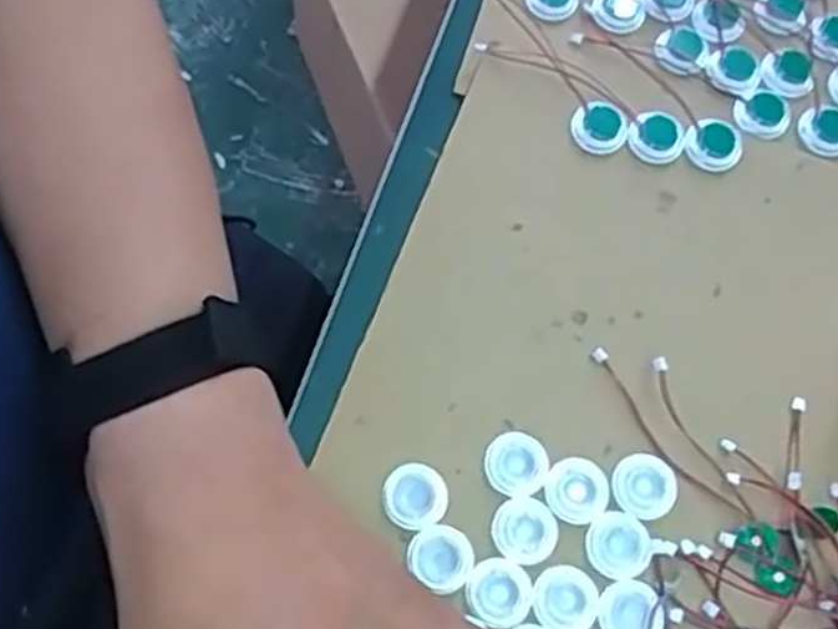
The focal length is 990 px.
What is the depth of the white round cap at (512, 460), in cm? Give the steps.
Endpoints: (516, 431), (516, 498)
True size ≈ 2.5 cm
Size in the image = 498 − 431 = 67 px
Distance from the camera = focal length × true size / size in the image = 990 × 2.5 / 67 = 36.9 cm
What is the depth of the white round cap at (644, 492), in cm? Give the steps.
Endpoints: (645, 453), (645, 522)
True size ≈ 2.5 cm
Size in the image = 522 − 453 = 69 px
Distance from the camera = focal length × true size / size in the image = 990 × 2.5 / 69 = 35.9 cm
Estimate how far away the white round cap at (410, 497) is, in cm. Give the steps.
Endpoints: (414, 462), (414, 531)
True size ≈ 2.5 cm
Size in the image = 531 − 462 = 69 px
Distance from the camera = focal length × true size / size in the image = 990 × 2.5 / 69 = 35.9 cm
